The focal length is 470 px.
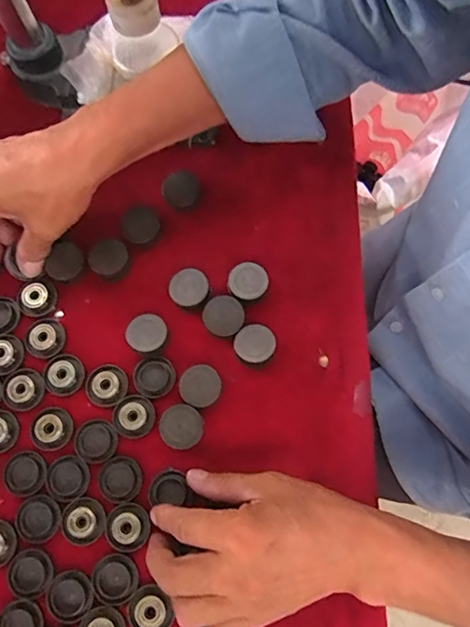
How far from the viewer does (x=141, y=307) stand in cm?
39.6

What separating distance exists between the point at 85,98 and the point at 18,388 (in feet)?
0.84

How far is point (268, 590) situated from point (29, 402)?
0.23 m

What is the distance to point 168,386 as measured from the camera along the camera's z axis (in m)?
0.37

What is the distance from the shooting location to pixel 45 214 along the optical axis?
34.0cm

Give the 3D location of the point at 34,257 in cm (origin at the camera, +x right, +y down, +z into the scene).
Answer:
(-16.5, -4.5, 39.1)

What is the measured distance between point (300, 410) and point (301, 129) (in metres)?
0.22

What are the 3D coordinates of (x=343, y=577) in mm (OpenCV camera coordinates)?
(67, 163, 281)

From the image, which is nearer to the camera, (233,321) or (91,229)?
(233,321)

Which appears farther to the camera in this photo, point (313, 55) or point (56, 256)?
point (56, 256)

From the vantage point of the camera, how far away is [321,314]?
396 mm

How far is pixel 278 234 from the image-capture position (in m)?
0.41

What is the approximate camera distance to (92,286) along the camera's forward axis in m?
0.41

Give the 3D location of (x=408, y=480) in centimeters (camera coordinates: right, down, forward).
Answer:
(16.4, 15.8, 43.8)

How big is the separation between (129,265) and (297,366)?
0.546 feet

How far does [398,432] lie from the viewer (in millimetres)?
439

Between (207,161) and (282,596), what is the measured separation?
1.182 ft

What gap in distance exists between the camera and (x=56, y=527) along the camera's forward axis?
1.125 feet

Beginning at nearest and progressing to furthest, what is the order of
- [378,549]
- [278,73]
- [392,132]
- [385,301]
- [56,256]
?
[378,549], [278,73], [56,256], [385,301], [392,132]

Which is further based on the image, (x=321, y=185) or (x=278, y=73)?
(x=321, y=185)

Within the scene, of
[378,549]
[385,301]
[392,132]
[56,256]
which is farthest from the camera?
[392,132]

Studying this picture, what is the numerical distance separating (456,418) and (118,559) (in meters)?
0.30

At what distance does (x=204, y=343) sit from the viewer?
38.8cm
